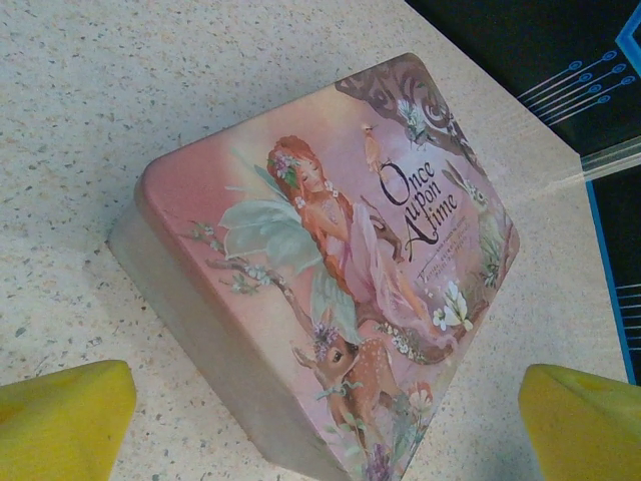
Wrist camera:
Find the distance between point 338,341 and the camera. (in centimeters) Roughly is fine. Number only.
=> 18
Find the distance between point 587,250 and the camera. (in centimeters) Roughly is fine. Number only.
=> 66
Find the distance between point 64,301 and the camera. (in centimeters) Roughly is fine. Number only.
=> 19
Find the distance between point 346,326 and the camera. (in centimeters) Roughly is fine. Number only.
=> 18
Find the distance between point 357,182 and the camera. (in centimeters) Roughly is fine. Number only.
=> 22
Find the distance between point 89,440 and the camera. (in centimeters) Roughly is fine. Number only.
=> 8
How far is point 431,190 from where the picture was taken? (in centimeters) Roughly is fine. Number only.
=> 26
